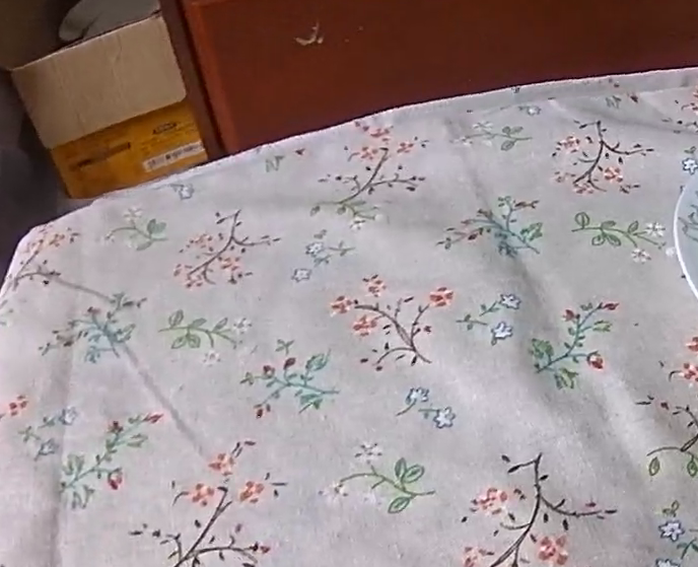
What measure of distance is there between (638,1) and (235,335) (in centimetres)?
29.9

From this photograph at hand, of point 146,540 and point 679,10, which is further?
point 679,10

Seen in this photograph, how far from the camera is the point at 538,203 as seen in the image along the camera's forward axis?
37.9 cm

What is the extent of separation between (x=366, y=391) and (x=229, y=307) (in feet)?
0.296

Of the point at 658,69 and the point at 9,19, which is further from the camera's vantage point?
the point at 9,19

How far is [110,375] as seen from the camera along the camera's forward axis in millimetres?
343

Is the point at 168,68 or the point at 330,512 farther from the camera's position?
the point at 168,68

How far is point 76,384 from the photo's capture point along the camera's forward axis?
0.342 metres

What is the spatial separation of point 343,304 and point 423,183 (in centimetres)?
9.3

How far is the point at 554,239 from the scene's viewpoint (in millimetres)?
358

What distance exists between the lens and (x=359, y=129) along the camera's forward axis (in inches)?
17.35

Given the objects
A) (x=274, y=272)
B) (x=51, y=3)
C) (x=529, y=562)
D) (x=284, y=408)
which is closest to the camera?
(x=529, y=562)

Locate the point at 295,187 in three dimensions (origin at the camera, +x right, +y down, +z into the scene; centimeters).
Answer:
(-3.0, -5.4, 42.0)

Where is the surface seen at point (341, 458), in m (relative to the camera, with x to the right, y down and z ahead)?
(-0.003, 0.067, 0.287)

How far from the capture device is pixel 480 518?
0.257 m

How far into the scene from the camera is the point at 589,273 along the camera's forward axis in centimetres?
33.8

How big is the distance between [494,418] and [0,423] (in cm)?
22.7

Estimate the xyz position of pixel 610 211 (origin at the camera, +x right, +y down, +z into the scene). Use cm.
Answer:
(13.0, -3.9, 36.6)

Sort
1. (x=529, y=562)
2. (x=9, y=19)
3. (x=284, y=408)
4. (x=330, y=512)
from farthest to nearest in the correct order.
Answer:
1. (x=9, y=19)
2. (x=284, y=408)
3. (x=330, y=512)
4. (x=529, y=562)

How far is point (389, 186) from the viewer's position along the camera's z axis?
40.9 centimetres

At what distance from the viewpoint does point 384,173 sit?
0.414m

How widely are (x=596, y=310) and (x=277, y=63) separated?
0.729ft

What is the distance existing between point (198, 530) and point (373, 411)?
0.084 meters
